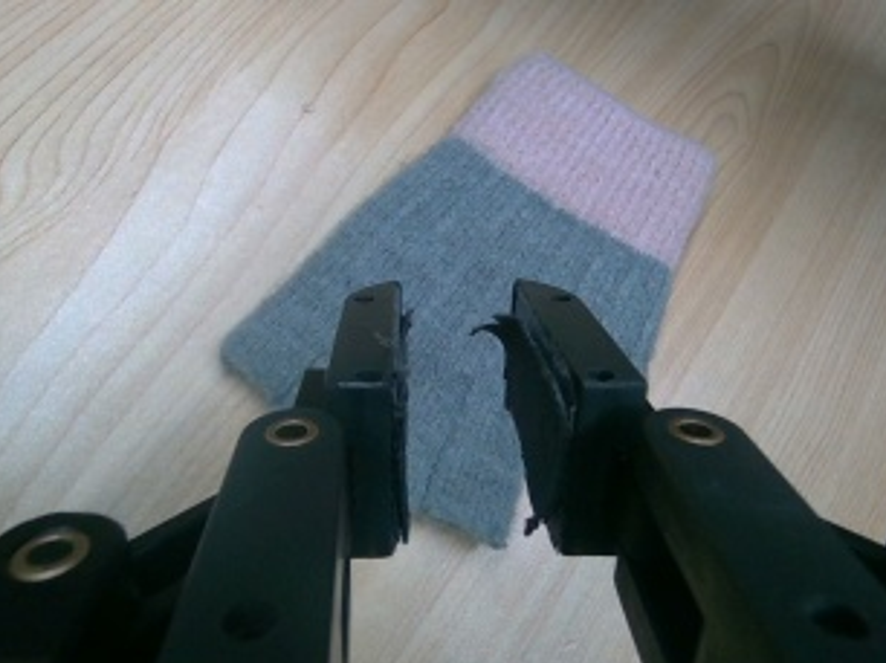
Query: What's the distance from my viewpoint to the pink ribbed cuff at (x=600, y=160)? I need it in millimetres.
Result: About 225 millimetres from the camera.
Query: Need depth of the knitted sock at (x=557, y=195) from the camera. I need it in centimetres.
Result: 21.4 centimetres.
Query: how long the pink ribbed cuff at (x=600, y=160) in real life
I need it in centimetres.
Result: 8.9 centimetres end to end.
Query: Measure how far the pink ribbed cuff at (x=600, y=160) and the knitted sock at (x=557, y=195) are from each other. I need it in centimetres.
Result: That's roughly 2.6 centimetres.
